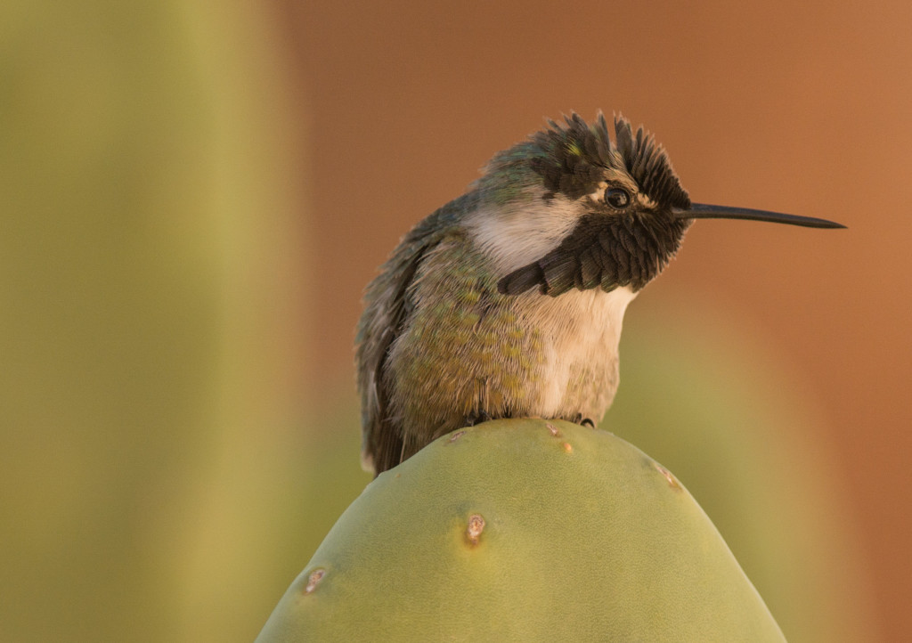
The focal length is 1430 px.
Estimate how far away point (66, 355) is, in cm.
15.5
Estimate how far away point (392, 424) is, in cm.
15.8
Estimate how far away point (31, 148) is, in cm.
15.3
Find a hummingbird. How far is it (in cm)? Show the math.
Position in the image: (524, 288)
Endpoints: (363, 430), (666, 157)
Size in pixels = √((666 − 363)² + (430 − 157)²) = 408 px
Real size ≈ 4.3 cm
Distance = focal length × real size / size in pixels = 1430 × 4.3 / 408 = 15.1 cm
